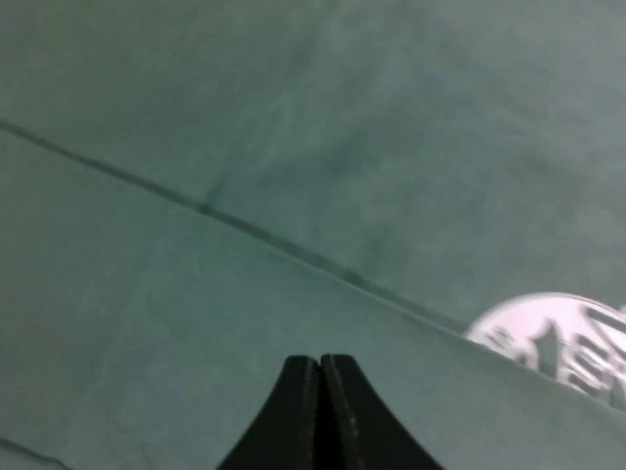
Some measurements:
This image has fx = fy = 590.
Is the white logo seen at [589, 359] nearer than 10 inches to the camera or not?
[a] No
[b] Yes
b
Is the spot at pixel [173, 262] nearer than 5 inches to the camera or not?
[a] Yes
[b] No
b
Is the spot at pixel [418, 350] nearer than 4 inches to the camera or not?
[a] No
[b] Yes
a
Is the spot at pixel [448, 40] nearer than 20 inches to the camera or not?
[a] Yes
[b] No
a
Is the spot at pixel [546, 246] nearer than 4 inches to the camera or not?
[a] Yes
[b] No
b
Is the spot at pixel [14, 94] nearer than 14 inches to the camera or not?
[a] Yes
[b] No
a
